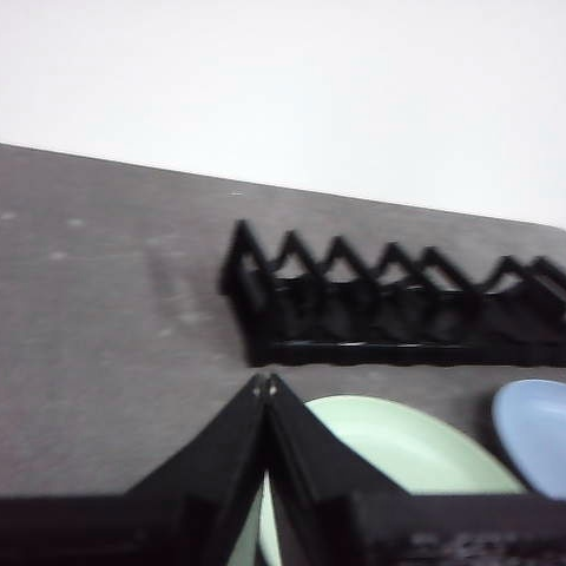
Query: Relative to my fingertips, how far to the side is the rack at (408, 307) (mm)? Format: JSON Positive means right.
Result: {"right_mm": 147}
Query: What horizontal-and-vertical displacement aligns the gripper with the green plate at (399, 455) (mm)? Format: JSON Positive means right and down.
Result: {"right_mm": 97, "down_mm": 180}
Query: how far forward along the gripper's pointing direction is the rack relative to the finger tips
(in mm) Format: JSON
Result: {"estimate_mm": 390}
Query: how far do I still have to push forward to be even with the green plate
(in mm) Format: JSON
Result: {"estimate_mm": 204}
